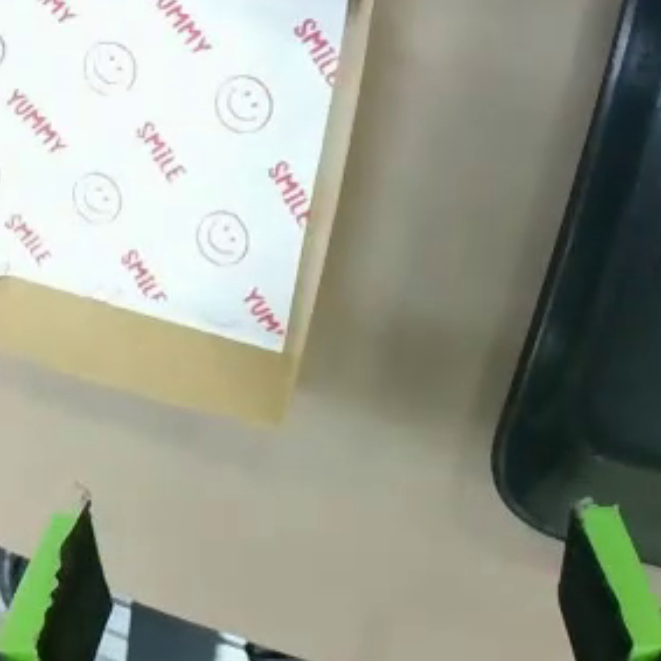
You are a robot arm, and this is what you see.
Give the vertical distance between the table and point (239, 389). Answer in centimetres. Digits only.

1.7

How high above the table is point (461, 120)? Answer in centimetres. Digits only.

0.0

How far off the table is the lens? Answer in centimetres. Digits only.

24.7

